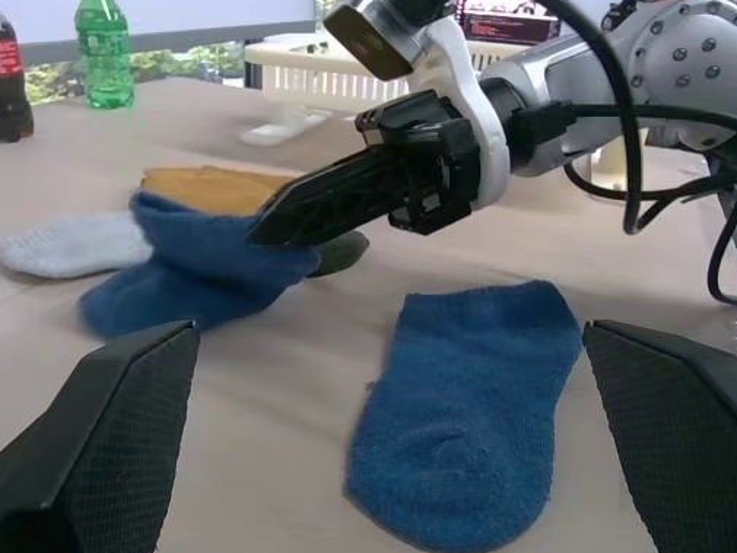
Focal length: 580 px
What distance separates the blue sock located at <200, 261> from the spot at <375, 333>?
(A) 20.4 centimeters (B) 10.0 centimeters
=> (B)
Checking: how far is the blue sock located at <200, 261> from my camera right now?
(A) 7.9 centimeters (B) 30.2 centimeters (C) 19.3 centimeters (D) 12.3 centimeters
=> (B)
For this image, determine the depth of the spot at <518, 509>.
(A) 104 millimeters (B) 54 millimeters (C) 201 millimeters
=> (C)
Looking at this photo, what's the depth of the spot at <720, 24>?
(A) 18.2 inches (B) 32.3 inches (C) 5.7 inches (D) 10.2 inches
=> (D)
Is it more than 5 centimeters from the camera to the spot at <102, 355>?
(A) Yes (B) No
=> (A)
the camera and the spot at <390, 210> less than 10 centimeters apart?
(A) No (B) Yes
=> (A)
